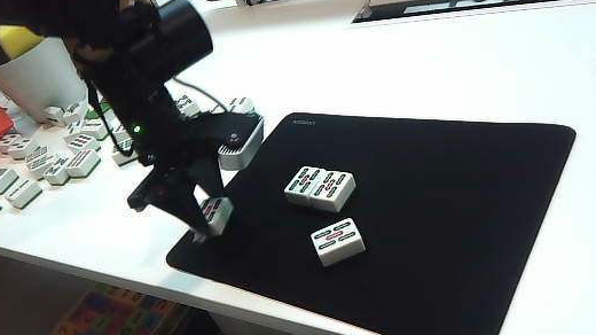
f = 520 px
(1) distance camera the single tile at (337, 241)
Give it in centimeters.
Solution: approximately 49 centimetres
(2) Is the single tile at (337, 241)'s width under 6 centimetres? Reply YES or NO.
Solution: YES
(3) Length of the straight line joining the white pot at (38, 75) and the held tile at (214, 213)? Give it in centimeters.
Solution: approximately 62 centimetres
